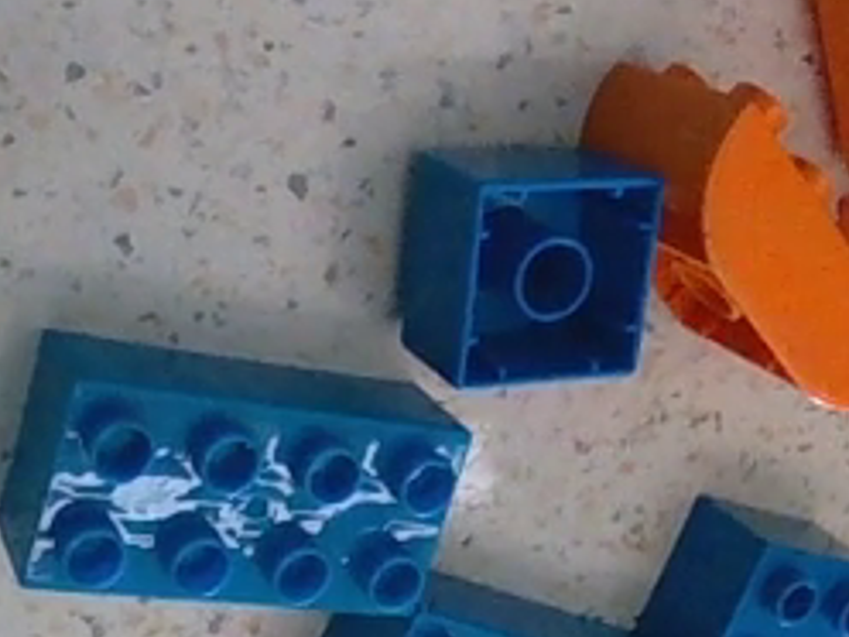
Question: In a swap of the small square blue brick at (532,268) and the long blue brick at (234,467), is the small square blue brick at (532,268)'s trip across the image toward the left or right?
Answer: left

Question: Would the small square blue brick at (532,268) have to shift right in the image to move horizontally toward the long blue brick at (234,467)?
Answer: no

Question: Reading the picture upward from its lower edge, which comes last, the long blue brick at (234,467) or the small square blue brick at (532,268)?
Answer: the small square blue brick

